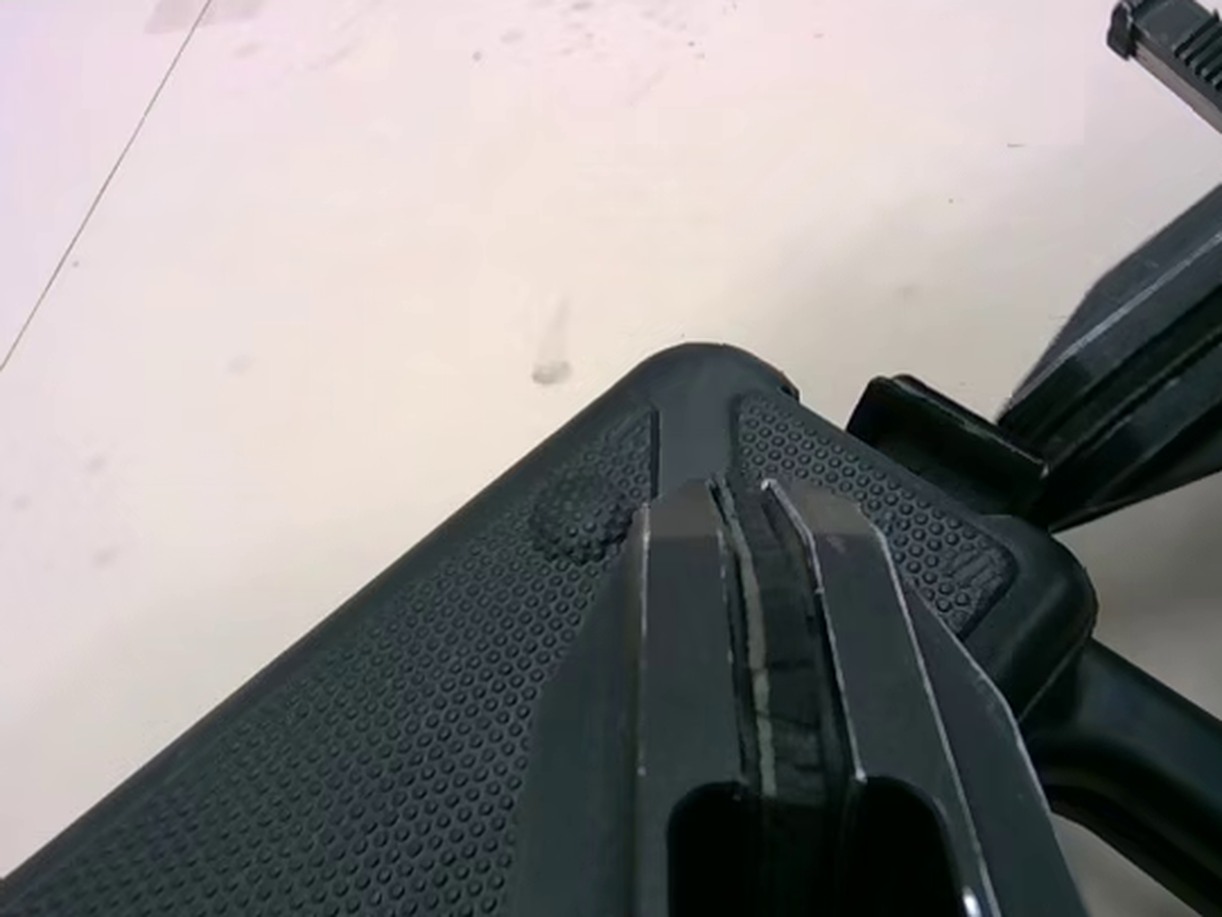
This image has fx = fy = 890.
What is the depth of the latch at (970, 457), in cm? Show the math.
Actual size ≈ 3.0 cm
Endpoints: (864, 394), (1035, 496)
Size in the image = √((1035 − 864)² + (496 − 394)²) = 199 px
Depth = focal length × actual size / size in the image = 890 × 3.0 / 199 = 13.4 cm
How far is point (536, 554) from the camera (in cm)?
11.3
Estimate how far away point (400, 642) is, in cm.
11.1
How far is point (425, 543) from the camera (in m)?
0.117
